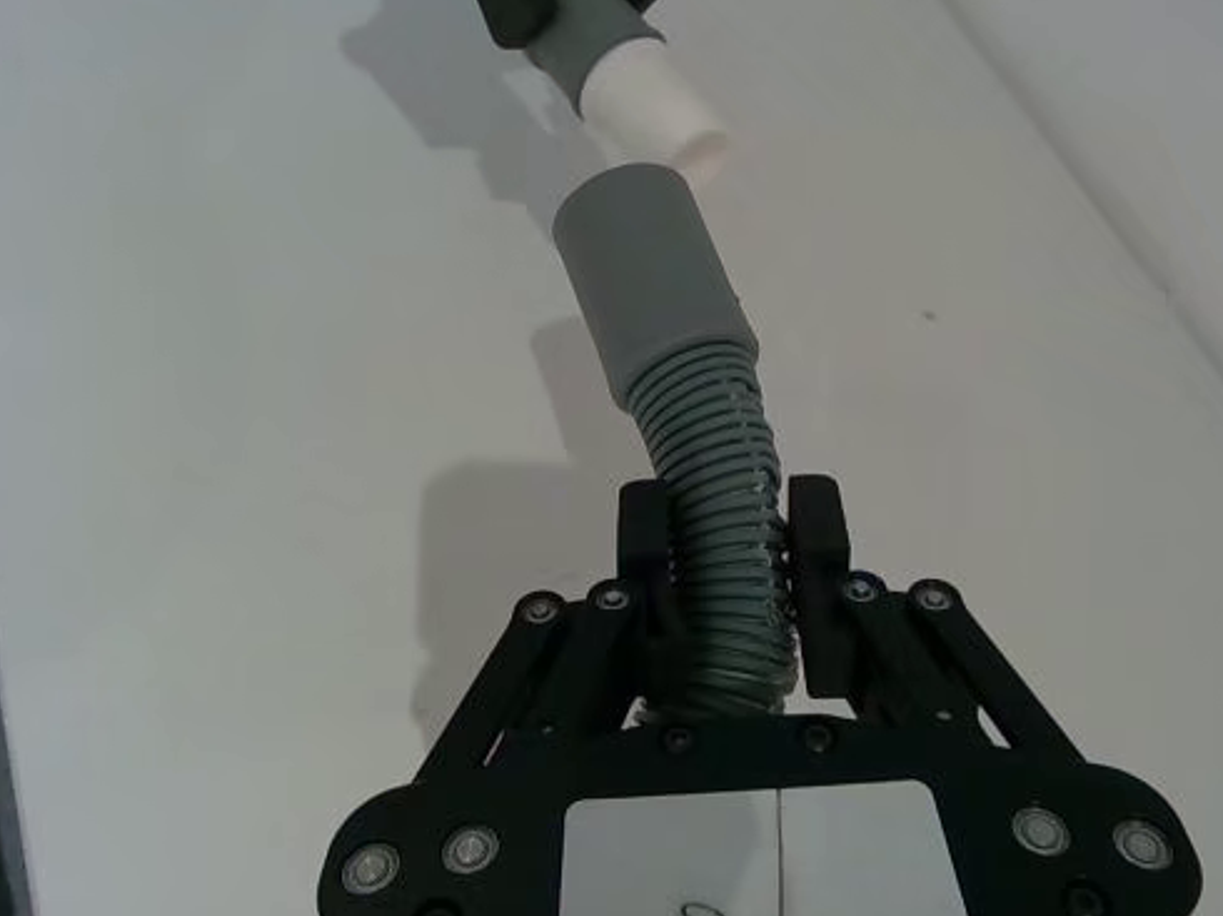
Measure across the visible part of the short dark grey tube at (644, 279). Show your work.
Actual size ≈ 2.6 cm
Edges: (582, 306), (713, 250)
Apparent size = √((713 - 582)² + (306 - 250)²) = 142 px
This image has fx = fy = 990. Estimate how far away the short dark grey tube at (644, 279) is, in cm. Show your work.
Distance from the camera = focal length × actual size / apparent size = 990 × 2.6 / 142 = 18.1 cm
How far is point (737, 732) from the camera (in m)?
0.121
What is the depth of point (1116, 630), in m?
0.343
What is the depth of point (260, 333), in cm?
28.6
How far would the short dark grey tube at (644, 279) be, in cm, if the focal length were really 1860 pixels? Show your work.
Distance from the camera = focal length × actual size / apparent size = 1860 × 2.6 / 142 = 34.1 cm
